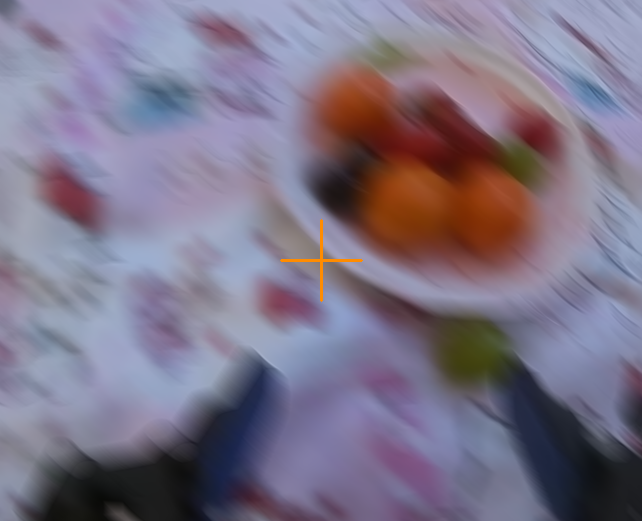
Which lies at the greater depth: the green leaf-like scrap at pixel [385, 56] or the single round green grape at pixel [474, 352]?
green leaf-like scrap
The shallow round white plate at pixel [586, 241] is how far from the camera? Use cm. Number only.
16.9
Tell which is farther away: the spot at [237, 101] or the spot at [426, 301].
spot at [237, 101]
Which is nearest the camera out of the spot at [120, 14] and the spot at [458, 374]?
spot at [458, 374]
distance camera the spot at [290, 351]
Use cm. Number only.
15.1
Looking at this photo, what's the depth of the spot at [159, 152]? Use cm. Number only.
19.0
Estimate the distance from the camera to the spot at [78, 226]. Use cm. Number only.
17.1
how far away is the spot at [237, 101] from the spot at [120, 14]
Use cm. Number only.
15.6
